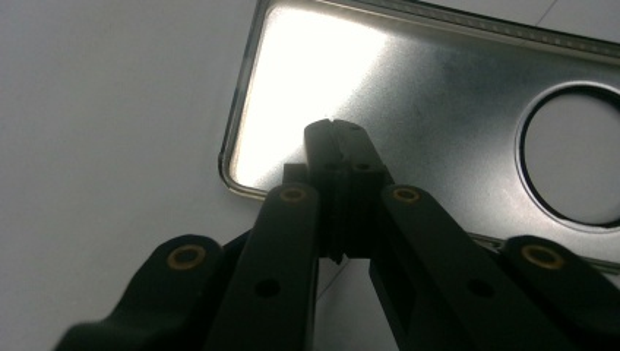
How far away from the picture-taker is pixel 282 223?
6.3cm

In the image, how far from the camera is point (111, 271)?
0.341 feet

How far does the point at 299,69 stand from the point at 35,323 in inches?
4.76

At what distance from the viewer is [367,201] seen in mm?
76

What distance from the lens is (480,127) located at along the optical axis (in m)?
0.12

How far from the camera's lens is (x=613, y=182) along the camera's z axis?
0.391 ft

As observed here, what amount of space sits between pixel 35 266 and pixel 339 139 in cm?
10.6

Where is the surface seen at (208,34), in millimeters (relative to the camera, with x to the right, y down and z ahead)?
(-37, -52, 116)

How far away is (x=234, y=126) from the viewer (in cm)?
11.2

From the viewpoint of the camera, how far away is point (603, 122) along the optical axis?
0.399ft

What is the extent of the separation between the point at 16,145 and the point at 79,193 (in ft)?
0.09

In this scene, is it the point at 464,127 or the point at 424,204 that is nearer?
the point at 424,204

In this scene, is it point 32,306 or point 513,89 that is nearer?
point 32,306

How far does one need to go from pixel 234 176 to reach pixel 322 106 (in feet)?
0.13

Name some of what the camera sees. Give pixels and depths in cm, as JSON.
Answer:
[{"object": "plate", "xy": [440, 81], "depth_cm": 12.0}]

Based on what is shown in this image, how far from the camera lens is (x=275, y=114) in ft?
0.37

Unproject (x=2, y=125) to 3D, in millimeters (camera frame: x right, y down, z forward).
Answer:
(-104, -17, 107)

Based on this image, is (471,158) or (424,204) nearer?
(424,204)
